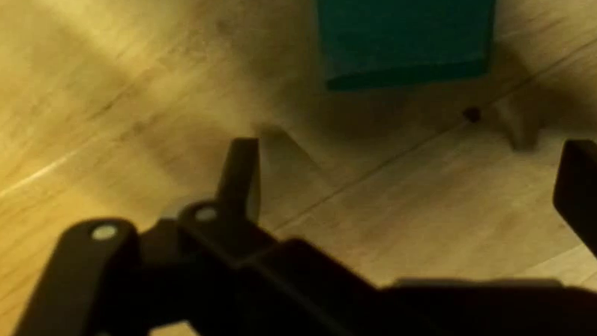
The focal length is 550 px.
Input: Does the point at column 571, row 155 lie beyond 3 inches of the camera? Yes or no?
Output: yes
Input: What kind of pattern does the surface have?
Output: Wood grain with a dark knot
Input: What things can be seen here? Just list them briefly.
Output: Green block, wooden surface, black gripper parts
Input: the depth at the point at column 511, row 313, in inches? Digits only.
Output: 3.5
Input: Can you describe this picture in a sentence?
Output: A dark gripper is held over a light wooden surface, with a green block partly in view at the top edge.
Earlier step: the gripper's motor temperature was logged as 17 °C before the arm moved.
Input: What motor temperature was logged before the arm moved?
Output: The logged motor temperature was 17 °C.
Input: What's the range from the camera to the green cube at pixel column 408, row 4, in inches? Digits only.
Output: 4.6
